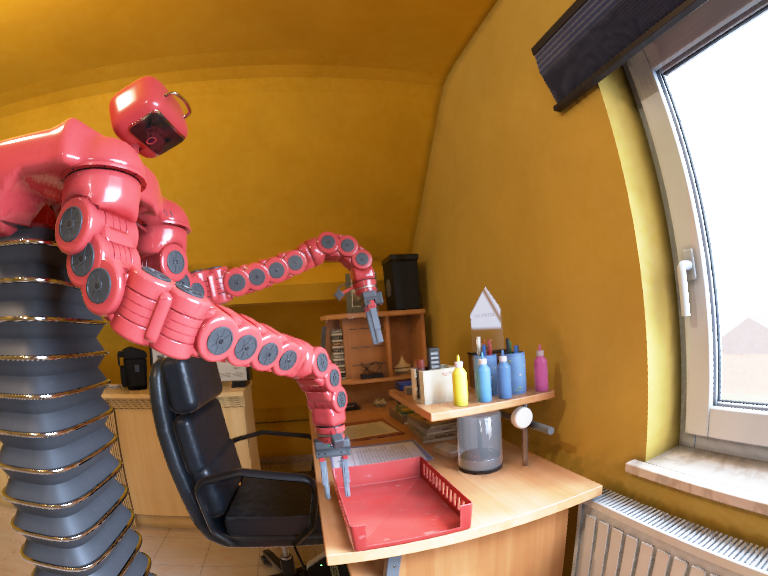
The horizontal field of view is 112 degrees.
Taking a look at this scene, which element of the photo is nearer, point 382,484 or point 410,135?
point 382,484

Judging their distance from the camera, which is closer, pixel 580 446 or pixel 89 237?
pixel 89 237

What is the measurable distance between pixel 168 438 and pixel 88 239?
93.1 centimetres

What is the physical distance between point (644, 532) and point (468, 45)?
1.828 metres

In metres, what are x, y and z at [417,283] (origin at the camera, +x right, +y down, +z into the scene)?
(0.182, -0.024, 2.122)

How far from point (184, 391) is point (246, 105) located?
4.289 feet

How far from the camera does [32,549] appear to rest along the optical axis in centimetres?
42.7

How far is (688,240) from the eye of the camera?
73.7cm

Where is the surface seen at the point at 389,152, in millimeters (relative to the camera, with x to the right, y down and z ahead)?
(29, -714, 1985)

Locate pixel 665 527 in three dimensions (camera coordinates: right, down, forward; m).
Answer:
(0.587, 0.499, 0.560)

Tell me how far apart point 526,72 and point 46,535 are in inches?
69.40

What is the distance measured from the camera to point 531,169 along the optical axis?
1175 mm

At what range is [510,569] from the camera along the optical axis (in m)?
0.755

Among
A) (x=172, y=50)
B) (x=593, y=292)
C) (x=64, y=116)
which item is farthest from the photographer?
(x=64, y=116)

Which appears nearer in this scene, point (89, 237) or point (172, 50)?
point (89, 237)

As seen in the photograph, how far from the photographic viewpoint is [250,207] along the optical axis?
2.014 meters

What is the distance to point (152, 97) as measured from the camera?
2.067ft

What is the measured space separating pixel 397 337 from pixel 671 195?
1.706 m

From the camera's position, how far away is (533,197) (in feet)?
3.876

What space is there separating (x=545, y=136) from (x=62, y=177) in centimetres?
122.6

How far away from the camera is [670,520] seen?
0.578 metres

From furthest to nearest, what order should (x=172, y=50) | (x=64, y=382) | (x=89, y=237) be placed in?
(x=172, y=50) → (x=64, y=382) → (x=89, y=237)

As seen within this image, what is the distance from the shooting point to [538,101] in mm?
1085
